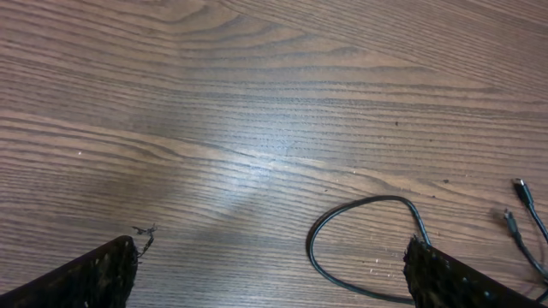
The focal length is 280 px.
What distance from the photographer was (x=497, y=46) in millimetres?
324

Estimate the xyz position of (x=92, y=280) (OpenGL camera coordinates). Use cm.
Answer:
(-4.8, -3.3, -7.3)

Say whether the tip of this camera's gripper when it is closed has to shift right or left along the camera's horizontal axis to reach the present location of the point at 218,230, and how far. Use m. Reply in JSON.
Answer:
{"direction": "left", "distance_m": 0.046}

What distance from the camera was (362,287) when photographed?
25.8 cm

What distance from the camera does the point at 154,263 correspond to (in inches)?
8.52

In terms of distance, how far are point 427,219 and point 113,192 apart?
291 mm

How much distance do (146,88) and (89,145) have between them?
0.062 m

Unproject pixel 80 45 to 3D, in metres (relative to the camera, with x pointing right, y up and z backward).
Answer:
(-0.153, 0.086, -0.216)

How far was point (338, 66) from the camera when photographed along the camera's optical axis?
0.270m

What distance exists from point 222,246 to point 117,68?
0.550 ft

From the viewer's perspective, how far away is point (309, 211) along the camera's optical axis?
9.88 inches

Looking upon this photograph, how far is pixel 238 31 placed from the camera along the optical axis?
24.8cm

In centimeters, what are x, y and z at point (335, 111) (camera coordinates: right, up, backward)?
(5.7, 4.1, -26.5)

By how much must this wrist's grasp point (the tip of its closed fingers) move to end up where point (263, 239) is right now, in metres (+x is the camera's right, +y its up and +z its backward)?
(-0.009, -0.039, -0.144)

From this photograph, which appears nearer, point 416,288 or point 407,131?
point 416,288

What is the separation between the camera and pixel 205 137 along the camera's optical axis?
0.233 m

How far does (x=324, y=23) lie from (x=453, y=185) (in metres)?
0.215

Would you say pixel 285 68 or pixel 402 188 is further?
pixel 402 188

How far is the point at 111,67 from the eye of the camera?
22.0 cm

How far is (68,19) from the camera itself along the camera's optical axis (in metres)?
0.215

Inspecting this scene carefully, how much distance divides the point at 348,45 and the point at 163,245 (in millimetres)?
247

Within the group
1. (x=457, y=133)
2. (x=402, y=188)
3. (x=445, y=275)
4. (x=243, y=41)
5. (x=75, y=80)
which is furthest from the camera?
(x=457, y=133)

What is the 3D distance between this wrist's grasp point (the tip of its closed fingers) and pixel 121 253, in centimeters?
4.8

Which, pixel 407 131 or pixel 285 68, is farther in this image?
pixel 407 131

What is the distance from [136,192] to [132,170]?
1.7cm

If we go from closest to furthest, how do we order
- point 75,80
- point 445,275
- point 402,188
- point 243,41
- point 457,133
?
point 445,275, point 75,80, point 243,41, point 402,188, point 457,133

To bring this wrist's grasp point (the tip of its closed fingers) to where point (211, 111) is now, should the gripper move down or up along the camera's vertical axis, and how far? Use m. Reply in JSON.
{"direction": "up", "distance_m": 0.070}
